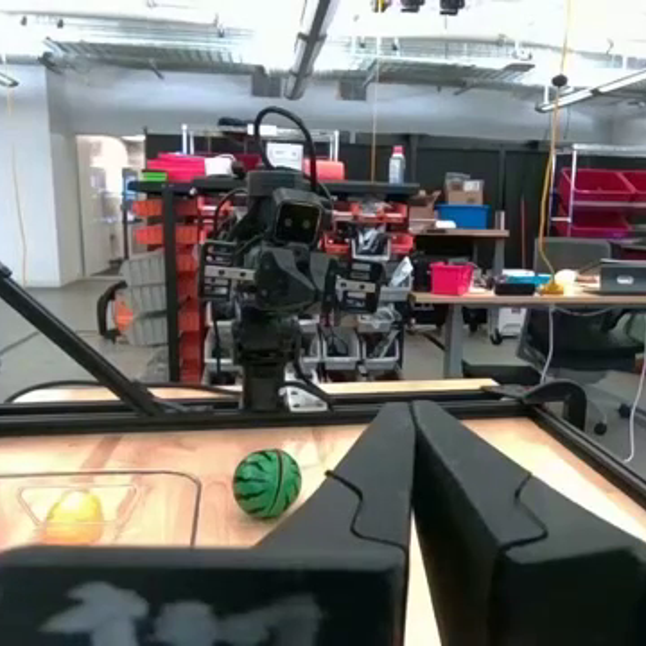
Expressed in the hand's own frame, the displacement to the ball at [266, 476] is 0.088 metres to the left, 0.257 metres down and 0.350 metres forward.
